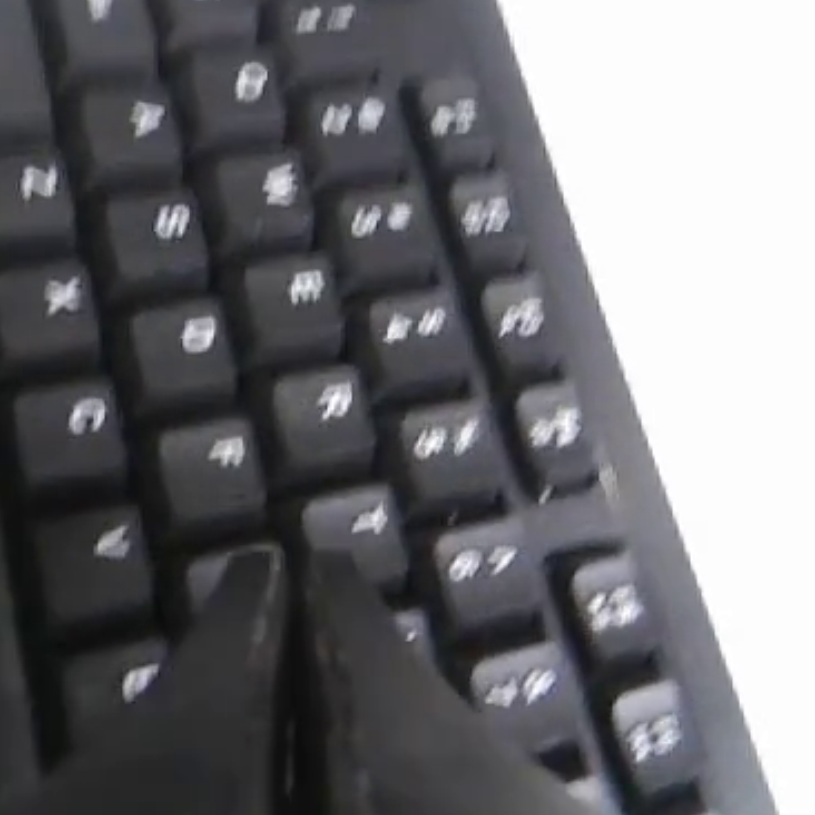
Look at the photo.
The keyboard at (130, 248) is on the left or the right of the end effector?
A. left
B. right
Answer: A. left
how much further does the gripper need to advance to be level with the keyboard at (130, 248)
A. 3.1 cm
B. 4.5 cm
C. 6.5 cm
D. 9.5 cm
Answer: C. 6.5 cm
